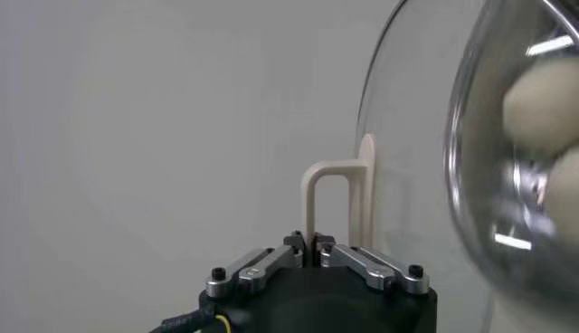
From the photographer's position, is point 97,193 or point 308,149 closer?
point 308,149

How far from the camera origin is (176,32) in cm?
54.6

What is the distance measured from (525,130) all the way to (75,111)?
27.88 inches

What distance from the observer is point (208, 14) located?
1.769ft

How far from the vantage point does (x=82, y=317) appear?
58.9cm

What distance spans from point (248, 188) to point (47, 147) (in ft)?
1.337

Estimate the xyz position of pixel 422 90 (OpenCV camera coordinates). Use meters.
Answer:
(0.228, -0.138, 0.517)

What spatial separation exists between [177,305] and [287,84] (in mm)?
467

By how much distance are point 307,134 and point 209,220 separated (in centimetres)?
24.2

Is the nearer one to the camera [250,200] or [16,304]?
[250,200]

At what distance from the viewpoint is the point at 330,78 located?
0.525m

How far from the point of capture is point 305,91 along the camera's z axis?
530 mm

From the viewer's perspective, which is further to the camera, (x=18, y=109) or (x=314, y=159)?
(x=18, y=109)

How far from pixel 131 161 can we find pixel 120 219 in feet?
0.377

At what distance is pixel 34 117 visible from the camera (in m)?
0.575

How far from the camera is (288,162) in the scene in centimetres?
53.9

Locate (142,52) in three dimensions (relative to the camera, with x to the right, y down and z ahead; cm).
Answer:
(-28.2, -22.0, 55.4)

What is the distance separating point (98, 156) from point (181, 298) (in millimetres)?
317

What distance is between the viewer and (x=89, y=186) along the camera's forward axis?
576 mm

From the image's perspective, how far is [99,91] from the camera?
564 mm

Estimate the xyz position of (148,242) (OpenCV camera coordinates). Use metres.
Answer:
(-0.276, 0.141, 0.569)
